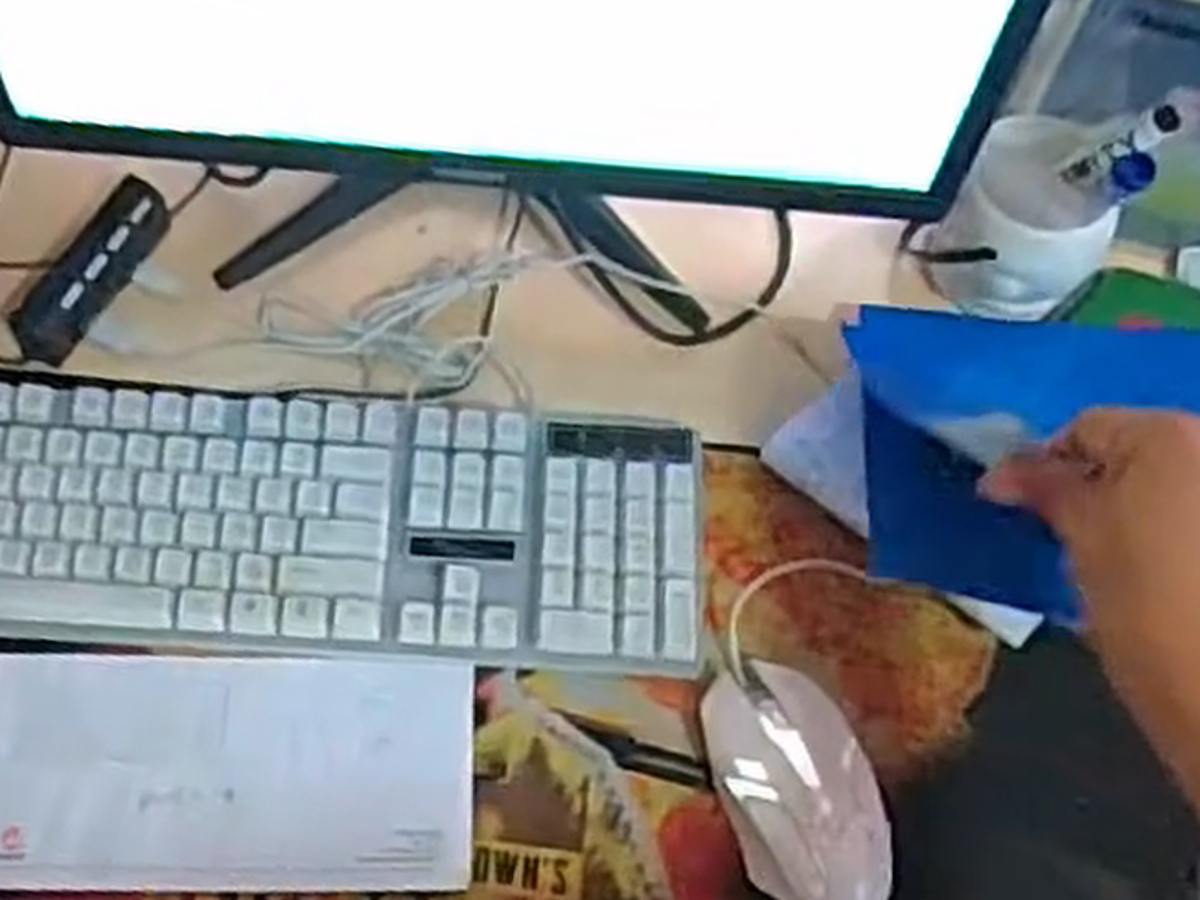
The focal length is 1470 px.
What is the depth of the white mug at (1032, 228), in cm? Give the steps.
Endpoints: (1022, 114), (1022, 319)
Real size: about 10.3 cm
Size in pixels = 319 - 114 = 205 px
Distance = focal length * real size / size in pixels = 1470 * 10.3 / 205 = 73.9 cm
